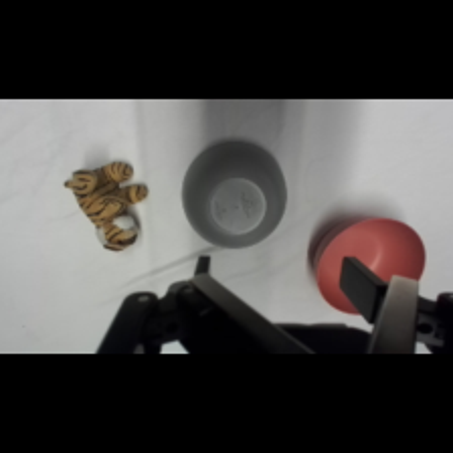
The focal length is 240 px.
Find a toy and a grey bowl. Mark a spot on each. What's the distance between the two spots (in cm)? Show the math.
Toy: at (100, 195), depth ~ 35.6 cm
Grey bowl: at (235, 193), depth ~ 35.2 cm
Difference across the image ~ 19.7 cm
Depth difference = 35.6 - 35.2 = 0.4 cm
Total distance = sqrt(difference across the image**2 + depth difference**2) = sqrt(19.7**2 + 0.4**2) = 19.7 cm
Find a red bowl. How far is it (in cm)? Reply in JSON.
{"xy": [387, 247], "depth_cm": 44.7}
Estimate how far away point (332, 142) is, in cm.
39.5
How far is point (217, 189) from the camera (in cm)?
35.0
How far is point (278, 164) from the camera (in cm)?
39.9
